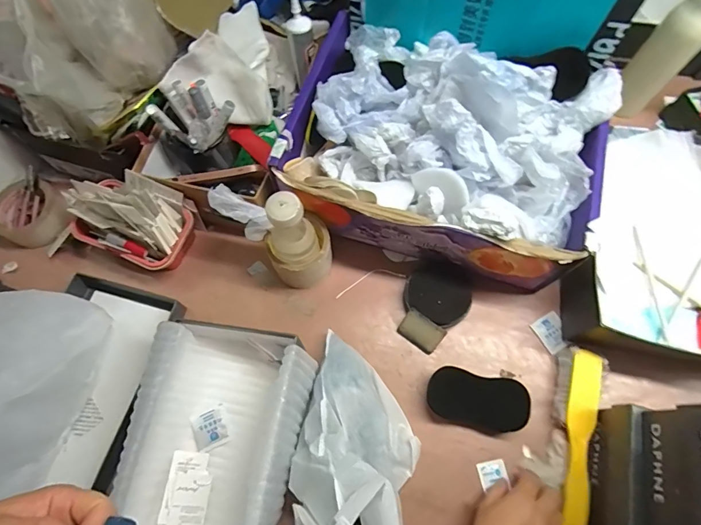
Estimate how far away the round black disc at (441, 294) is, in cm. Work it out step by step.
Edge pixels: (403, 295), (472, 295)
Physical size ≈ 9.9 cm
Apparent size = 472 - 403 = 69 px
Focal length ≈ 410 px
Depth = focal length * physical size / apparent size = 410 * 9.9 / 69 = 58.8 cm
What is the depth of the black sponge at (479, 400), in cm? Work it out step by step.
Edge pixels: (426, 391), (530, 413)
Physical size ≈ 13.8 cm
Apparent size = sqrt((530 - 426)^2 + (413 - 391)^2) = 106 px
Depth = focal length * physical size / apparent size = 410 * 13.8 / 106 = 53.4 cm
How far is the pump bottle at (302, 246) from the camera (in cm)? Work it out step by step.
Edge pixels: (280, 190), (312, 286)
Physical size ≈ 13.2 cm
Apparent size = sqrt((312 - 280)^2 + (286 - 190)^2) = 101 px
Depth = focal length * physical size / apparent size = 410 * 13.2 / 101 = 53.6 cm
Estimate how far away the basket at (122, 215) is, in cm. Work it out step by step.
Edge pixels: (63, 193), (186, 247)
Physical size ≈ 19.5 cm
Apparent size = sqrt((186 - 63)^2 + (247 - 193)^2) = 134 px
Depth = focal length * physical size / apparent size = 410 * 19.5 / 134 = 59.7 cm
